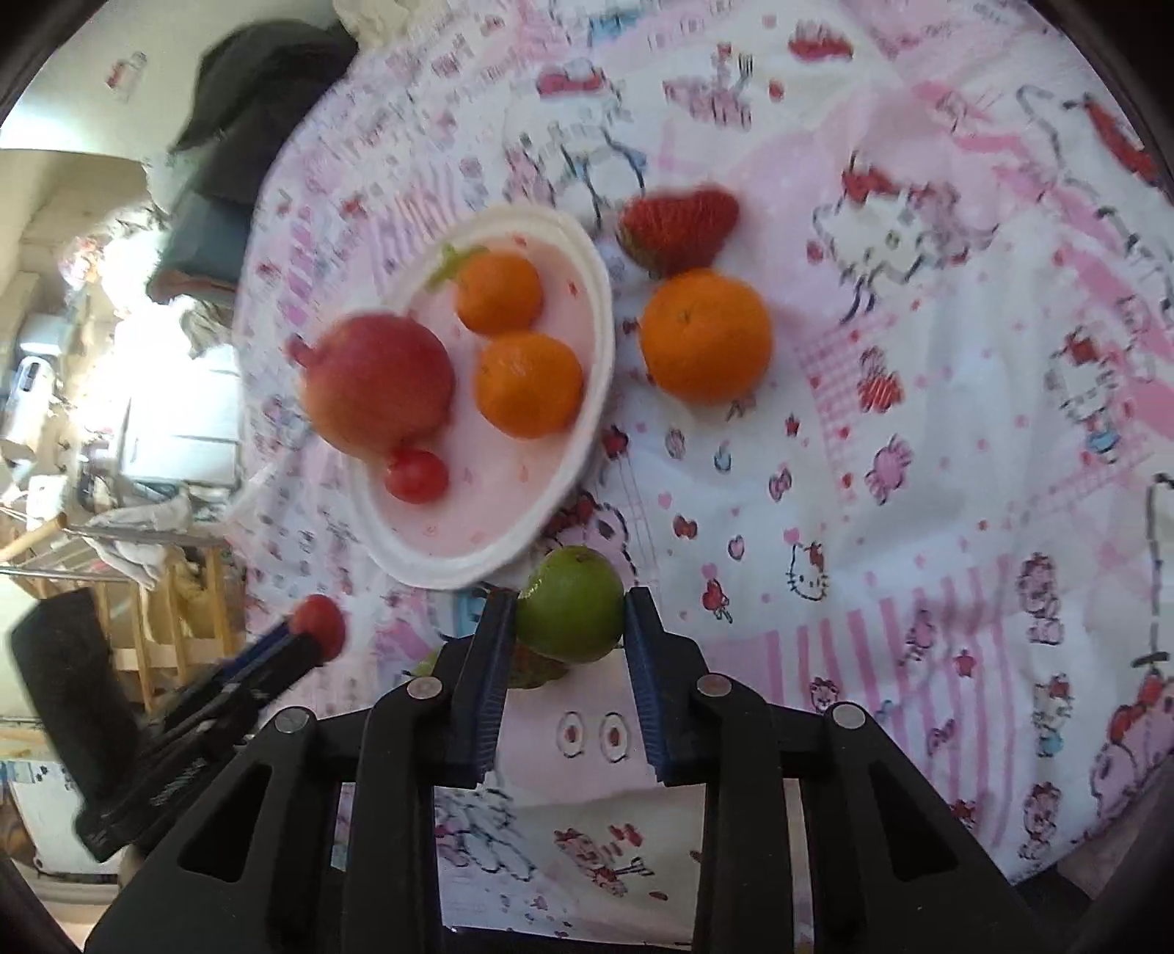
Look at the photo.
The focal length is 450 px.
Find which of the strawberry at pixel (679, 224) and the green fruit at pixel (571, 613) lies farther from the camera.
the strawberry
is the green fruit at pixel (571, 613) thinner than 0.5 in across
no
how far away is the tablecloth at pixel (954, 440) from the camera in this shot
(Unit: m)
0.090 m
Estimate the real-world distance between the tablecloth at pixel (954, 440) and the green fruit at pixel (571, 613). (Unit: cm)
11.5 cm
